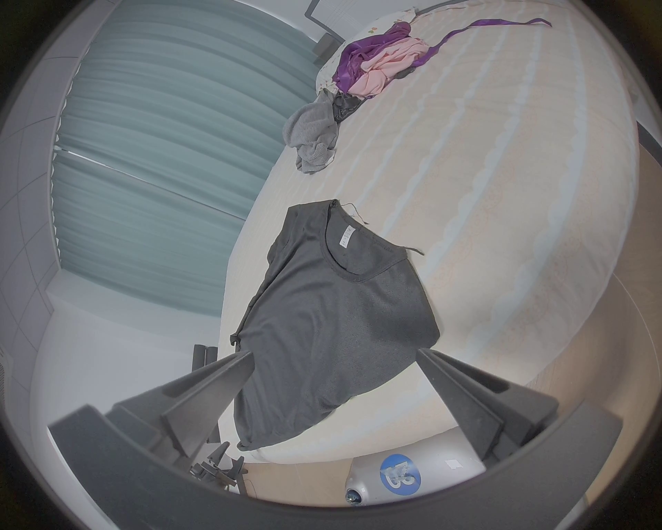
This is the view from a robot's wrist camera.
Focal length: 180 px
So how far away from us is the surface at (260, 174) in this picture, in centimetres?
Maybe 142.6 cm.
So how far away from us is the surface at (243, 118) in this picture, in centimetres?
Maybe 108.6 cm.
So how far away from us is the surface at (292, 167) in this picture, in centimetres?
Maybe 65.9 cm.
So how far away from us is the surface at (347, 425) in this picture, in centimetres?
Maybe 16.5 cm.
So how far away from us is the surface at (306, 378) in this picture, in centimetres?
Maybe 23.8 cm.
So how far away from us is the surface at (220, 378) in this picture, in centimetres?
Maybe 6.0 cm.
